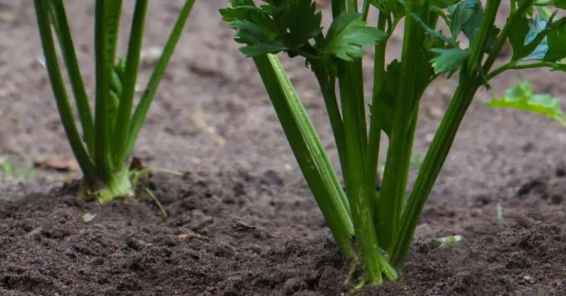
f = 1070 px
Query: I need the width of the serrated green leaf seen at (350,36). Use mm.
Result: roughly 41 millimetres
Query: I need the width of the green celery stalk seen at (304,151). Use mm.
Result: roughly 16 millimetres
